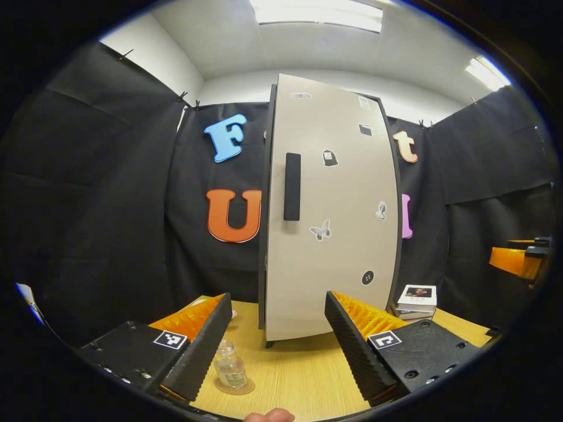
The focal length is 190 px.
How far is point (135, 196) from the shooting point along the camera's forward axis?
679 millimetres

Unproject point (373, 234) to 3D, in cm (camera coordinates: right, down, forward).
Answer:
(21.0, 6.1, 39.0)

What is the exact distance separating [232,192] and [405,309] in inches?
38.23

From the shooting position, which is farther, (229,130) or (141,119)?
(229,130)

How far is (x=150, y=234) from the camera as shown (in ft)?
2.490

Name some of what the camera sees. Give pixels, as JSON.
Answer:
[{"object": "small clear glass bottle", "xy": [230, 367]}]

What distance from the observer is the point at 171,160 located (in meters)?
0.893

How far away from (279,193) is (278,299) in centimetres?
21.8

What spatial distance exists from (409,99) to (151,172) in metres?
2.016

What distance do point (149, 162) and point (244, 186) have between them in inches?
20.71

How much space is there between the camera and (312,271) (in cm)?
33.0

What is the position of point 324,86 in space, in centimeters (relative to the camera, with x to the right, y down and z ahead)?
(11.5, -38.4, 39.3)

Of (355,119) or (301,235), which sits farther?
(355,119)

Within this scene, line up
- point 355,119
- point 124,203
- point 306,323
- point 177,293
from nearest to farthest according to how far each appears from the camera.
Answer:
point 306,323, point 355,119, point 124,203, point 177,293

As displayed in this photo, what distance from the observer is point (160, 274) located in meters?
0.782

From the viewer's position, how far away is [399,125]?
96.9cm

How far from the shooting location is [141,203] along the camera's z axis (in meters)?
0.717

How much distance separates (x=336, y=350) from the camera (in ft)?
1.295
